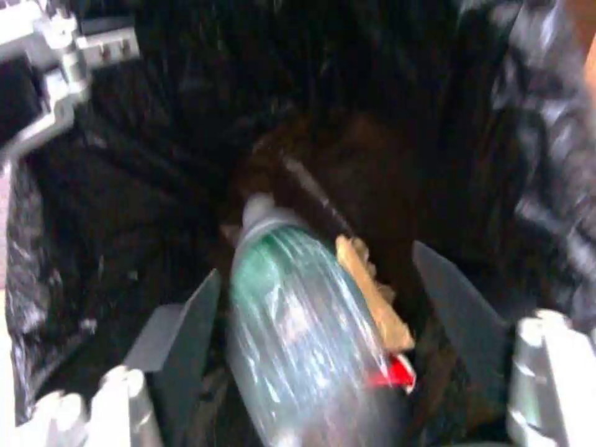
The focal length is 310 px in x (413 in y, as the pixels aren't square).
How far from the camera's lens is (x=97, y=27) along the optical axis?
183 mm

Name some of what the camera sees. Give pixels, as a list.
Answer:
- brown paper scrap (373, 298)
- green label (298, 335)

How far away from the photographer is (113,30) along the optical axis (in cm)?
18.6

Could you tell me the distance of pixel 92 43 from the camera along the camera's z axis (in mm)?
179
